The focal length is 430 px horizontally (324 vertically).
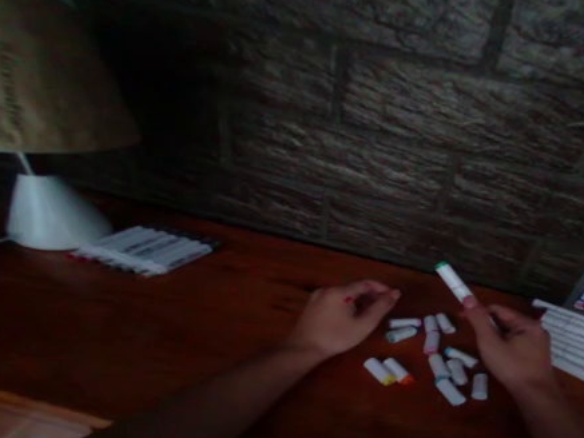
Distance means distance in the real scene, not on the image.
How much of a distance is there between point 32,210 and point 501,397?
1.877 feet

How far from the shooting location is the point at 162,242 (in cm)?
61.9

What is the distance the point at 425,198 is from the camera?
0.57 meters

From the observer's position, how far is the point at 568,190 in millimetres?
466

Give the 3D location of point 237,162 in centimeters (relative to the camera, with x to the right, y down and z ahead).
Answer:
(-6.3, -9.6, 67.9)

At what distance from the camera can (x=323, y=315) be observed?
388 millimetres

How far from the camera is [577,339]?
404mm

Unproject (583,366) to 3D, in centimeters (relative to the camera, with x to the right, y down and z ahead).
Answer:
(30.7, 20.4, 36.6)

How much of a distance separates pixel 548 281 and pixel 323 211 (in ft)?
1.15

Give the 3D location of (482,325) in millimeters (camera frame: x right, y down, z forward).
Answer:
(165, 123, 346)

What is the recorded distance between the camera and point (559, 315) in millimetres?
446

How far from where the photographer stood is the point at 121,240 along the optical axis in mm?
620

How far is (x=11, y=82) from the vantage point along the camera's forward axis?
1.573 ft

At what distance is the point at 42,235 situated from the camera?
0.61 metres

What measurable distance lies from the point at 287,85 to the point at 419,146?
0.18 metres
